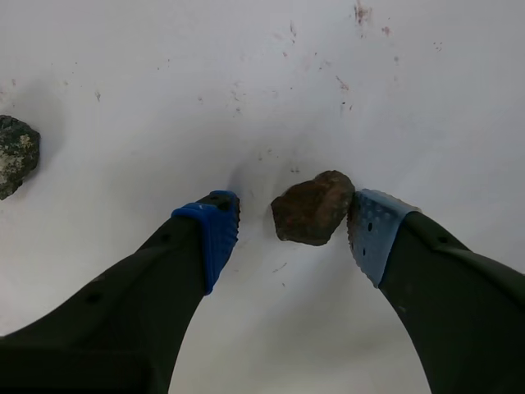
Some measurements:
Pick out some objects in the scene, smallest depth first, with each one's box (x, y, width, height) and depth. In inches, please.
1. dark green rock: [0, 115, 40, 85]; 3.8 in
2. brown rock: [271, 171, 84, 74]; 4.2 in

